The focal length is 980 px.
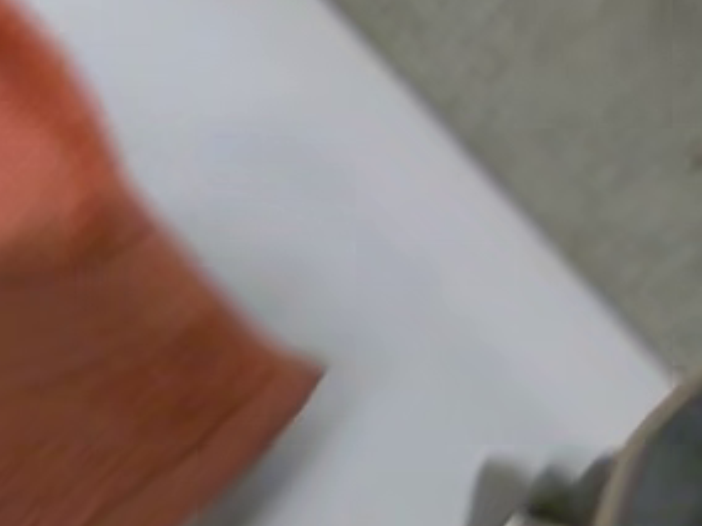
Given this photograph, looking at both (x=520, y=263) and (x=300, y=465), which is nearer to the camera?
(x=300, y=465)

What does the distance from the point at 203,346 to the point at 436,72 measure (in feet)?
1.29

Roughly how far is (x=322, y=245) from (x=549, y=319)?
0.606ft

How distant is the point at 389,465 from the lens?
1.075 feet

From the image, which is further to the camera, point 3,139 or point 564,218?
point 564,218

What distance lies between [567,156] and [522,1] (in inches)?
3.92

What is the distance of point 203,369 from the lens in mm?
261

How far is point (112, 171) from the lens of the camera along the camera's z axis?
0.28m

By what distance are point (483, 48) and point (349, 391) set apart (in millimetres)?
331

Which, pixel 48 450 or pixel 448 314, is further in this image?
pixel 448 314

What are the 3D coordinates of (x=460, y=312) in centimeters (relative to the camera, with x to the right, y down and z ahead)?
(5.1, 2.3, 45.2)

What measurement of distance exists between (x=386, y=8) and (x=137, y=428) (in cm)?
44.8

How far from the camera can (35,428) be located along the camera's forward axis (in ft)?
0.66

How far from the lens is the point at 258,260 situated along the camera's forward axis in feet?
1.16

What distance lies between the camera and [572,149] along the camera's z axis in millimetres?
605

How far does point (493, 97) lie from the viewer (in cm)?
61.3

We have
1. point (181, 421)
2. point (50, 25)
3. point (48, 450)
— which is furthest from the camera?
point (50, 25)

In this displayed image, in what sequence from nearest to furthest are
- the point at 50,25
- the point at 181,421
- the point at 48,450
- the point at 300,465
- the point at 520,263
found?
1. the point at 48,450
2. the point at 181,421
3. the point at 300,465
4. the point at 50,25
5. the point at 520,263

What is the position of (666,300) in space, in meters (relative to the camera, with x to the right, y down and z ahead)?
(0.198, 0.023, 0.612)

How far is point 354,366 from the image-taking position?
13.89 inches

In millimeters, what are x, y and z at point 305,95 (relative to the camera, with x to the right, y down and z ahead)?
(-23, -85, 492)

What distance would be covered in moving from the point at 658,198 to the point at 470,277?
174 mm

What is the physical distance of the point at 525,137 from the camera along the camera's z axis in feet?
2.01
